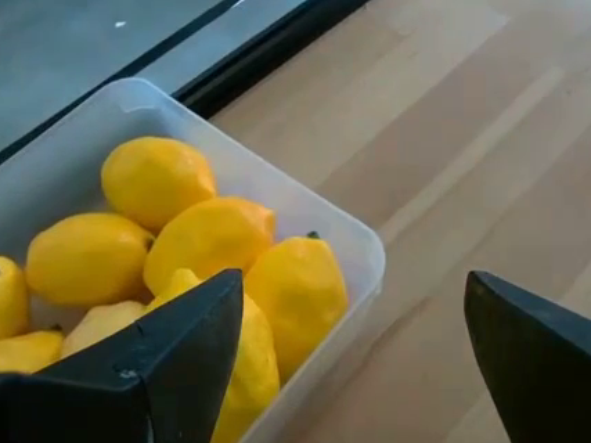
The camera sees the point at <462, 17> at a depth of 332 millimetres.
The camera sees the point at <429, 193> at a depth of 261 millimetres.
The camera's distance to the point at <547, 409> comes out to 72 millimetres.
The camera is separated from the point at <510, 352> by 83 millimetres.
Out of the point at <337, 123> and the point at <68, 223>, closest to the camera is the point at <68, 223>.
